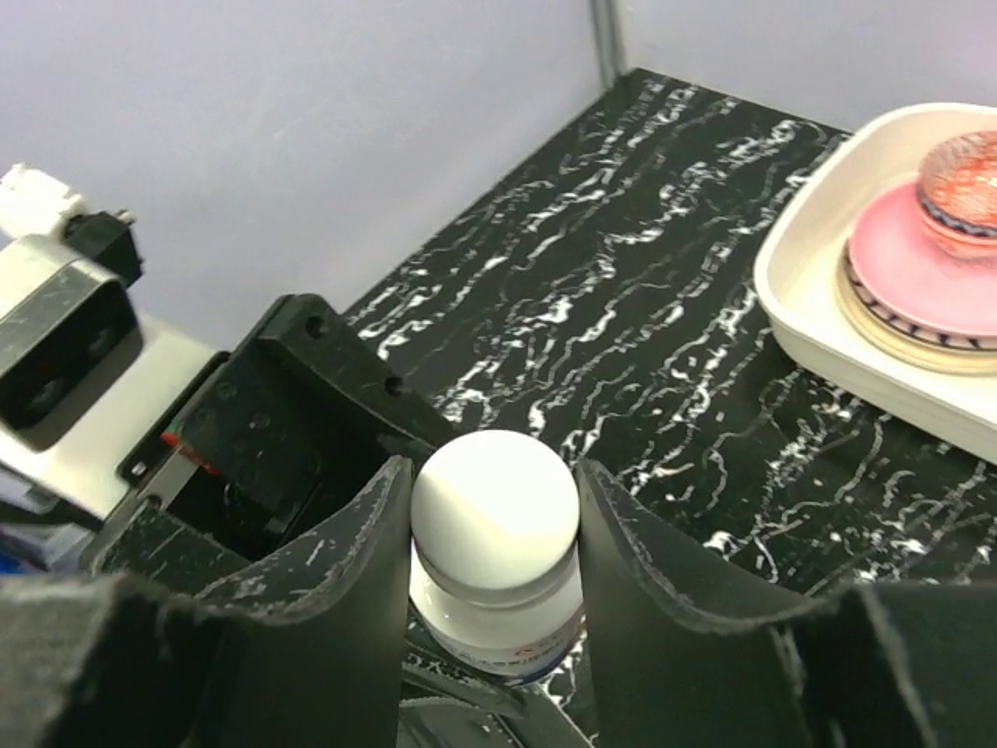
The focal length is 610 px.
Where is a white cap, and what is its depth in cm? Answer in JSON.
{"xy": [496, 494], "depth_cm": 13.9}
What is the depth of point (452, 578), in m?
0.13
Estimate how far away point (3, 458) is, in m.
0.16
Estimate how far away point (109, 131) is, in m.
0.57
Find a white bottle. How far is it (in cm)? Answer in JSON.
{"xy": [496, 580], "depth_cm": 13.2}
